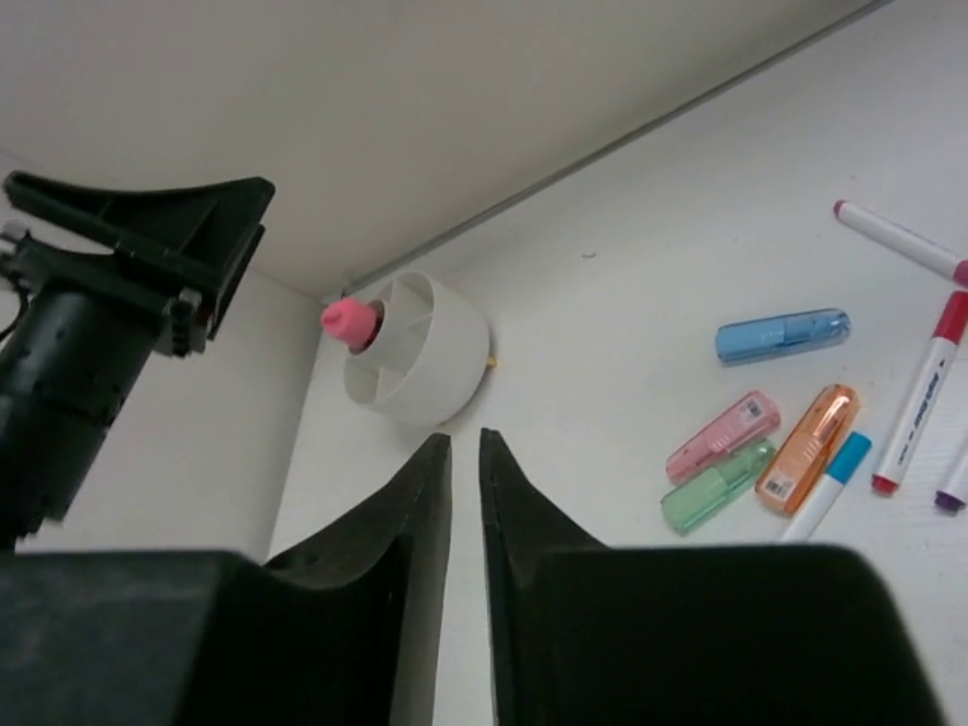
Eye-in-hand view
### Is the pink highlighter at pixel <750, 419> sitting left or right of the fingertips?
Right.

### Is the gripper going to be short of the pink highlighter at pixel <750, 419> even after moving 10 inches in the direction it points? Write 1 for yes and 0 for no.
0

